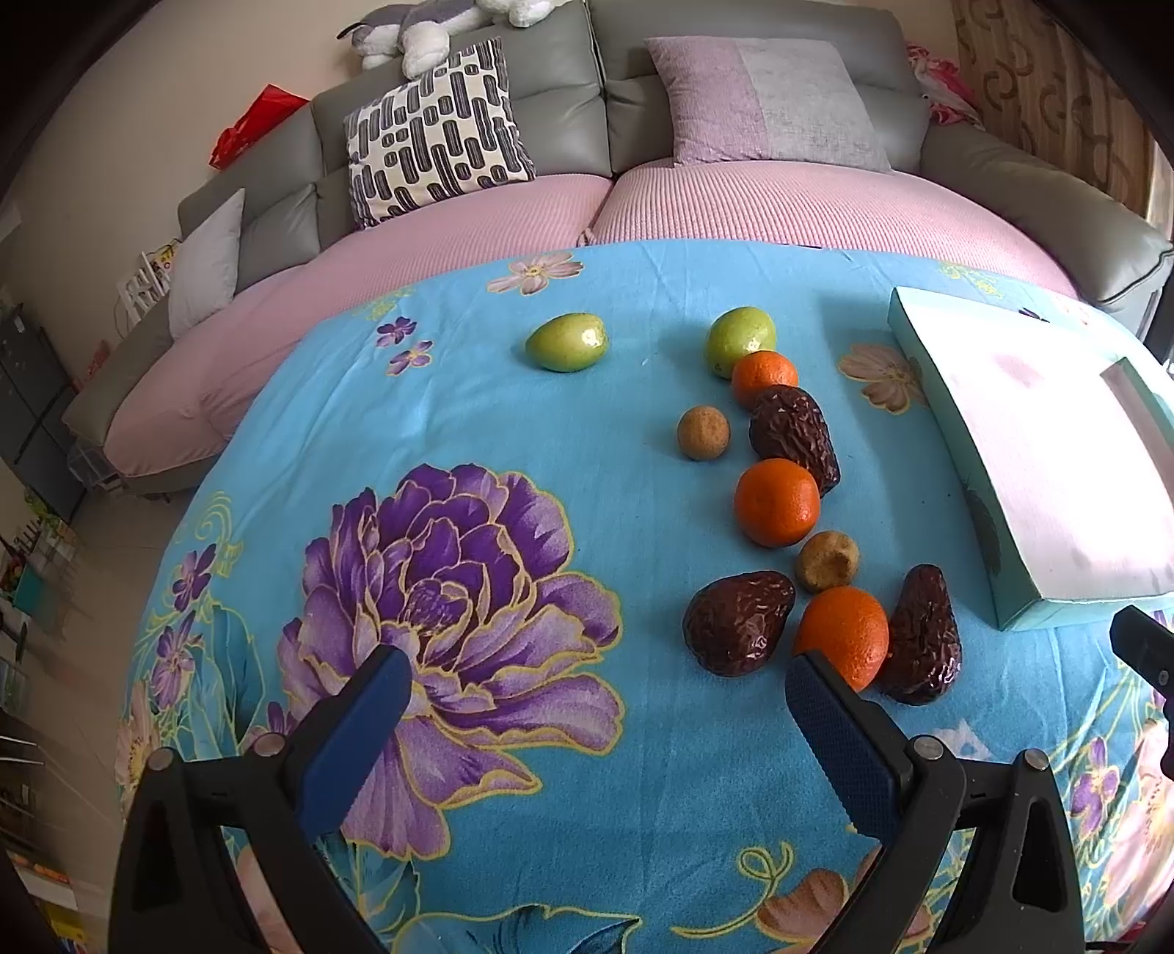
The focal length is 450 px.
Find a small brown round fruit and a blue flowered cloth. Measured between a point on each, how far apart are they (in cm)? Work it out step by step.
Small brown round fruit: pixel (703, 432), depth ≈ 19.8 cm
Blue flowered cloth: pixel (569, 789), depth ≈ 13.4 cm
Offset in the image plane ≈ 14.4 cm
Depth offset = 19.8 - 13.4 = 6.4 cm
Total distance = √(offset in the image plane² + depth offset²) = √(14.4² + 6.4²) = 15.8 cm
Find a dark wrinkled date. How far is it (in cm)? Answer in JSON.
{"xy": [735, 617], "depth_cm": 13.6}
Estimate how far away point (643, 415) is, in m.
0.235
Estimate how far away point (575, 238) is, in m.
0.500
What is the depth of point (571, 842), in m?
0.122
